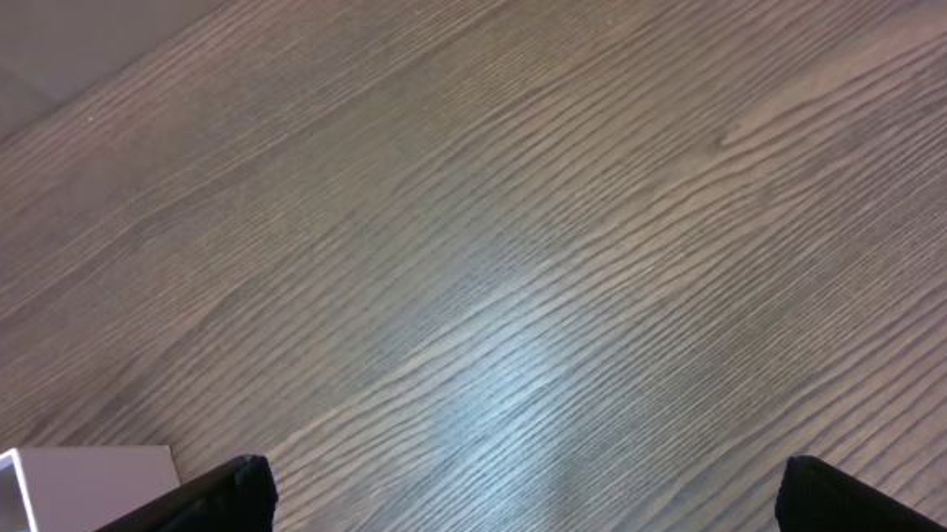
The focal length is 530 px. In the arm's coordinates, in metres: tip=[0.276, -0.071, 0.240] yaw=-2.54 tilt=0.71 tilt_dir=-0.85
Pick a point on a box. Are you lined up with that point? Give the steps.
Box: at (81, 491)
Spot straight below the gripper: (558, 456)
Offset right in the picture ~ -0.258 m
Offset up in the picture ~ -0.021 m
Picture right, in the arm's axes = (cos(yaw), sin(yaw)) = (cos(-2.54), sin(-2.54)) = (-0.824, -0.566)
Picture up, in the arm's axes = (-sin(yaw), cos(yaw)) = (0.566, -0.824)
Move = offset right * picture right + offset up * picture up = -0.258 * (-0.824, -0.566) + (-0.021) * (0.566, -0.824) = (0.201, 0.163) m
Target = tip + move = (0.276, -0.071) + (0.201, 0.163) = (0.477, 0.092) m
Distance to move = sqrt(0.201**2 + 0.163**2) = 0.259 m
Lined up (within 0.02 m)? 0.259 >= 0.02, so no
